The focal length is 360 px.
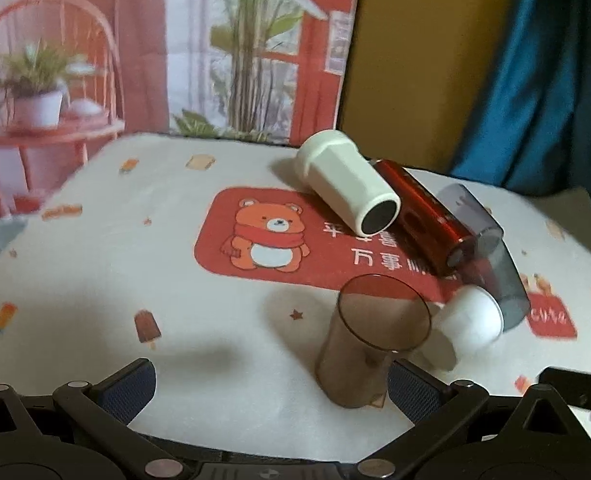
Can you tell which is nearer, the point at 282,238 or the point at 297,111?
the point at 282,238

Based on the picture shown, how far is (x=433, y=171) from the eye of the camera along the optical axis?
0.70 m

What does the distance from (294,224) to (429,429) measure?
38.4cm

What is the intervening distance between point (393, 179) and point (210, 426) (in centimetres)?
37.6

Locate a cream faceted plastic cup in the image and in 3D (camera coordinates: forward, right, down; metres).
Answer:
(346, 187), at (0.421, 0.060, -0.062)

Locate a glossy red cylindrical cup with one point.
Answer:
(421, 217)

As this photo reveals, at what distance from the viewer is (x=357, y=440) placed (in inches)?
9.72

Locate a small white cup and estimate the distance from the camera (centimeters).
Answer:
(472,318), 29.0 centimeters

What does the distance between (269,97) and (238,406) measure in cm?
66.9

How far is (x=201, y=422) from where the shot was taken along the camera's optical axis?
24.2 centimetres

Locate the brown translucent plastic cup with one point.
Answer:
(372,341)

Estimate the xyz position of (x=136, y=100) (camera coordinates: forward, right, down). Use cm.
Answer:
(71.9, -34.9, -32.3)

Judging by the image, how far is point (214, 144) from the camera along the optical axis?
60.2cm

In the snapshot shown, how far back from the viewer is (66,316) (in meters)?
0.29

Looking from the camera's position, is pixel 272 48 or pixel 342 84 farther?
pixel 342 84

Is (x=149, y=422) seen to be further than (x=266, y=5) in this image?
No

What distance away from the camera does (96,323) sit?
0.29 m

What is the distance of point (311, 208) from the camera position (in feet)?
1.58

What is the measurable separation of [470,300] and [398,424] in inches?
5.08

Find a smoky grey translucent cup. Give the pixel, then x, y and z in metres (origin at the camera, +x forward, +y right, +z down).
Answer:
(489, 258), at (0.352, 0.210, 0.015)

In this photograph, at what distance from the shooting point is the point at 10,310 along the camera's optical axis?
28.1 centimetres

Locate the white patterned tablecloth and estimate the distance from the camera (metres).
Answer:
(82,297), 0.313 metres

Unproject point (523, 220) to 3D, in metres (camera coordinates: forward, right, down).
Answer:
(0.557, 0.409, -0.044)
